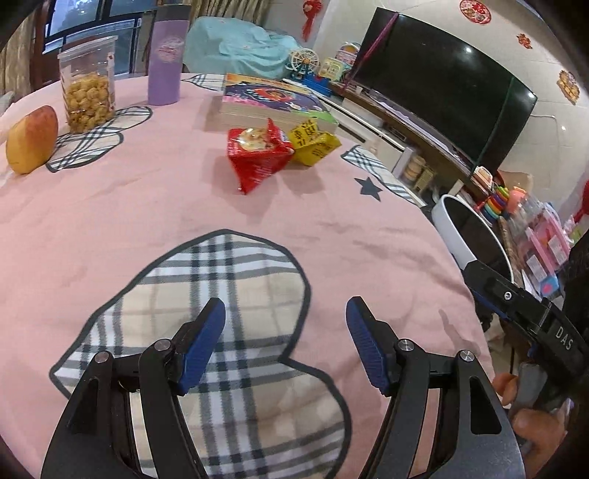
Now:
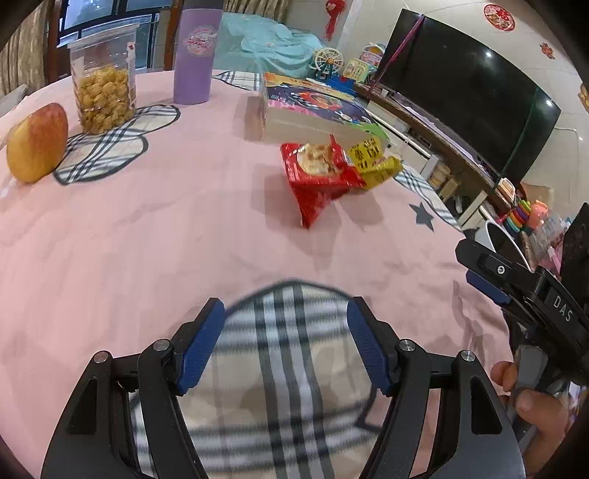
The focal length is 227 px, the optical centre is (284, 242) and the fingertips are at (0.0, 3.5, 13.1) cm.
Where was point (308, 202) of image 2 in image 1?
[246, 174]
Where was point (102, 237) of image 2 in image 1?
[81, 207]
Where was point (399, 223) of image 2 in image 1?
[341, 193]
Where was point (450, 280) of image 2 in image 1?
[393, 242]
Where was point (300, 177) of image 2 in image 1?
[239, 152]
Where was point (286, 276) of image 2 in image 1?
[220, 227]
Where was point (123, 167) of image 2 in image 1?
[102, 155]
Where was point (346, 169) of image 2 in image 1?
[279, 144]
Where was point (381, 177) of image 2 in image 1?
[319, 152]
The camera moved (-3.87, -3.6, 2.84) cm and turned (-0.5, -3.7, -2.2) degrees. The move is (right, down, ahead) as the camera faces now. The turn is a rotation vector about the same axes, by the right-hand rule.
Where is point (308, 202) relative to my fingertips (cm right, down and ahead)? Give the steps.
In image 1: (246, 174)
Lens distortion: small
With the camera's turn undone = (246, 174) rotated by (0.5, 3.7, 2.2) degrees = (263, 171)
Disparity in x = 263 - 308 = -45 px
Pixels from centre = 263 - 284 = -21 px
Depth = (focal length * move right - pixels from centre * move ahead) / disparity = (227 * (-3.87) - (-21) * 2.84) / (-45) = (-878.49 - (-59.64)) / (-45) = -818.85 / (-45) = 18.2 cm
Right of the camera = (x - centre x) * depth / focal length = (308 - 284) * 18.2 / 227 = 1.9 cm
Down from the camera = (y - centre y) * depth / focal length = (202 - 242) * 18.2 / 227 = -3.2 cm
From the fingertips = (right, down, depth) - fingertips = (1.9, -3.2, 18.2) - (0.0, 3.5, 13.1) = (1.9, -6.7, 5.1) cm
Between the fingers? no
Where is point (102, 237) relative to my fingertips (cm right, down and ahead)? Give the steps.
In image 1: (81, 207)
Lens distortion: too large to triangulate
Depth ~ 12.2 cm
Right of the camera ~ -12.7 cm
Down from the camera ~ -0.4 cm
From the fingertips = (right, down, depth) - fingertips = (-12.7, -0.4, 12.2) - (0.0, 3.5, 13.1) = (-12.7, -3.9, -0.9) cm
Between the fingers? no
